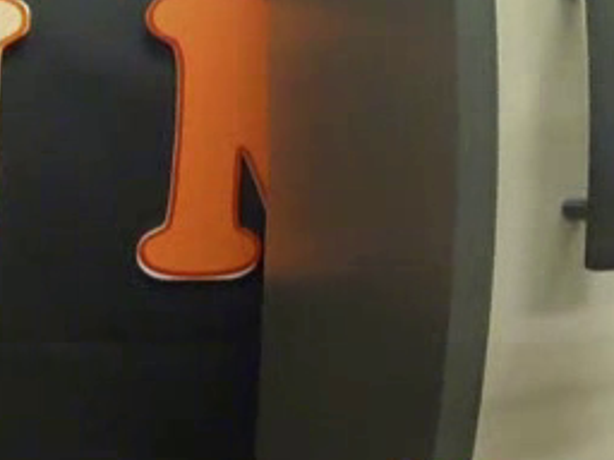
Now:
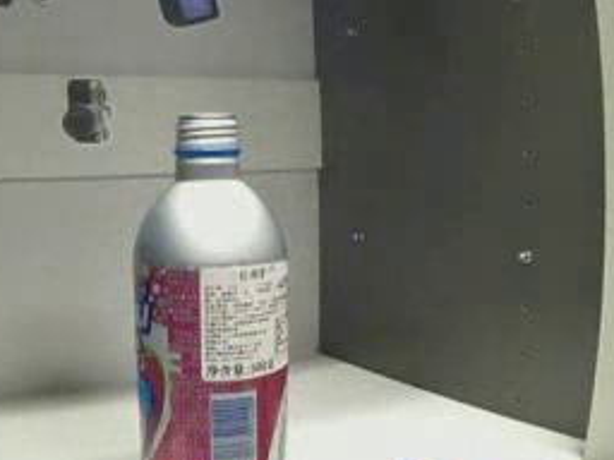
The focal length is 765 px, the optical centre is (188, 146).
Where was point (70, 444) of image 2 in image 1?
hidden
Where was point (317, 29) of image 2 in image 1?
out of view
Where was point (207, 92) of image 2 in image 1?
hidden
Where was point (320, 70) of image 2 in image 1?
out of view
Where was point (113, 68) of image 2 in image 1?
hidden
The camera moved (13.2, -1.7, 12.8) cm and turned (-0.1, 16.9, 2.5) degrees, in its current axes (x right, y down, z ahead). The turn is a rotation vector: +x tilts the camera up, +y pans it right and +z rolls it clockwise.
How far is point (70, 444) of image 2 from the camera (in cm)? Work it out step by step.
Same point in image 1: hidden, so can't triangulate
Estimated depth ≈ 40.5 cm
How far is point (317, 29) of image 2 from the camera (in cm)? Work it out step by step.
Same point in image 1: out of view, so can't triangulate
Estimated depth ≈ 58.0 cm
